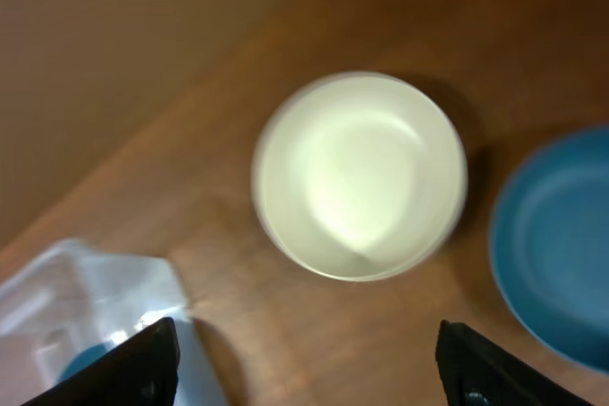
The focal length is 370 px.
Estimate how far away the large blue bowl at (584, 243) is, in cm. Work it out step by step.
Real span: about 19.9 cm
Edge pixels: (585, 131), (585, 364)
Span in the image = 364 - 131 = 233 px
Distance from the camera = focal length * real span / span in the image = 370 * 19.9 / 233 = 31.6 cm
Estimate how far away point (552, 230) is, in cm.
34.1
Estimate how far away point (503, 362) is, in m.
0.068
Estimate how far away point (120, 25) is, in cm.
35.0
